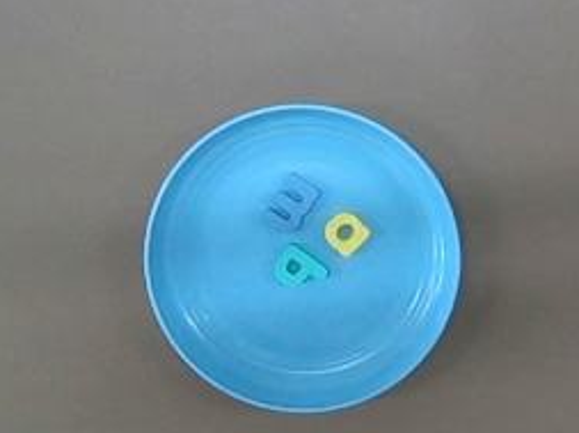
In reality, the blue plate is 19.7 centimeters wide.
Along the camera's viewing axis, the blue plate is 57.0 centimeters out.
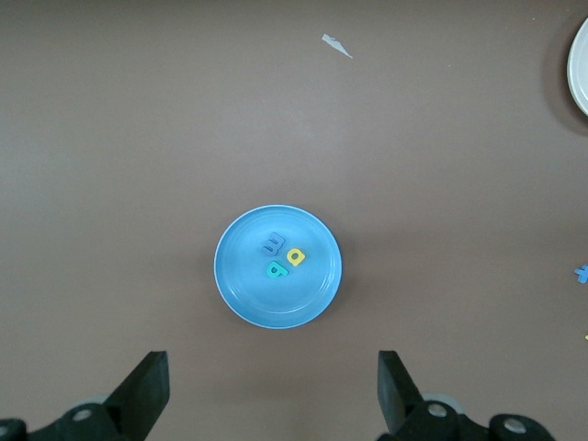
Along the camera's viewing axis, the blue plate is 57.2 centimeters out.
